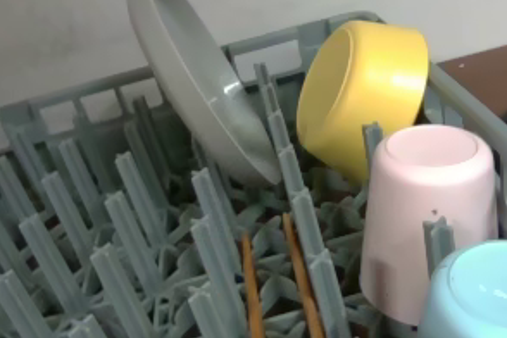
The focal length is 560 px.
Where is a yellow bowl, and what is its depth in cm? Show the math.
Pixel: (364, 87)
Edge pixels: (328, 162), (395, 27)
Apparent size = sqrt((395 - 328)^2 + (162 - 27)^2) = 151 px
True size: about 10.3 cm
Depth = focal length * true size / apparent size = 560 * 10.3 / 151 = 38.2 cm
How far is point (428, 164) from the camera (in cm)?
25.8
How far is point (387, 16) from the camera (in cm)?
60.0
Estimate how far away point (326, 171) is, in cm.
43.0
